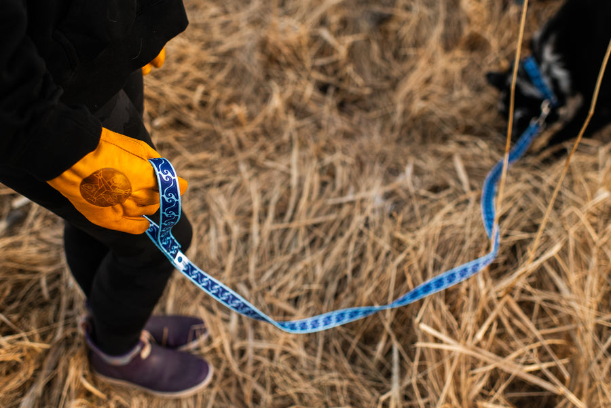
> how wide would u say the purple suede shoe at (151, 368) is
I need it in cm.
About 11.7 centimetres.
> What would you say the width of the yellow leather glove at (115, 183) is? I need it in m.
Roughly 0.117 metres.
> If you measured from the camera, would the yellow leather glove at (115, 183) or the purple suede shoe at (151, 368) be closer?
That's the yellow leather glove.
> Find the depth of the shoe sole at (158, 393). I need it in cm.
Roughly 100.7 centimetres from the viewpoint.
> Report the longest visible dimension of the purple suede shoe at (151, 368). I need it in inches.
Best guess, 9.8 inches.
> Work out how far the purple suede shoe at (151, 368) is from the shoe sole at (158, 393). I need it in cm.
Around 6.8 centimetres, point to point.
